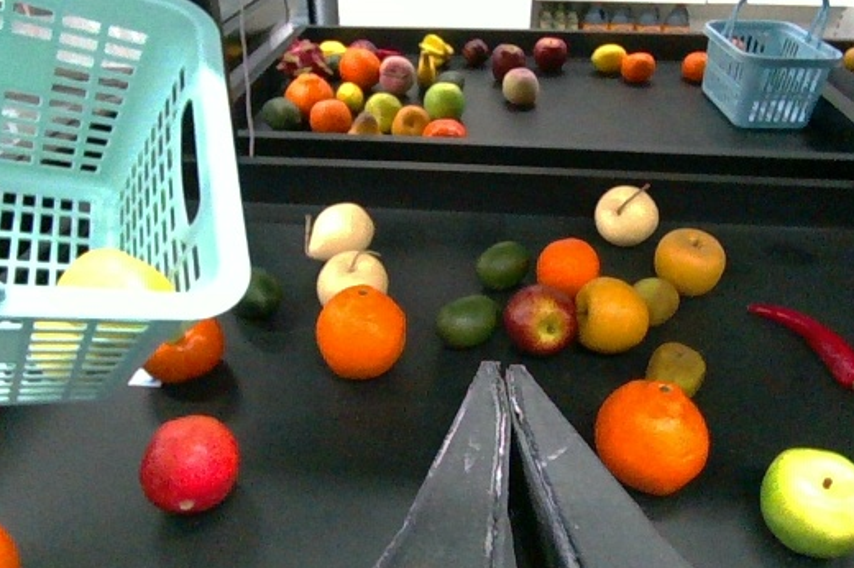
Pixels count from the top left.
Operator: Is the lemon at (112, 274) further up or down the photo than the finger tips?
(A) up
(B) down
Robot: (A)
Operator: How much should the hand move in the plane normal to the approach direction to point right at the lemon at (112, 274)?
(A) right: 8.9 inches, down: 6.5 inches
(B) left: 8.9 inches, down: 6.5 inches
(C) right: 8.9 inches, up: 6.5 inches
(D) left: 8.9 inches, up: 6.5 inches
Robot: (B)
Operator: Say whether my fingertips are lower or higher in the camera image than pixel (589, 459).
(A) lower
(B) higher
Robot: (B)
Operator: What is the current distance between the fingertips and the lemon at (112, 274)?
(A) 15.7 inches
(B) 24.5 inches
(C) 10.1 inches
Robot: (A)
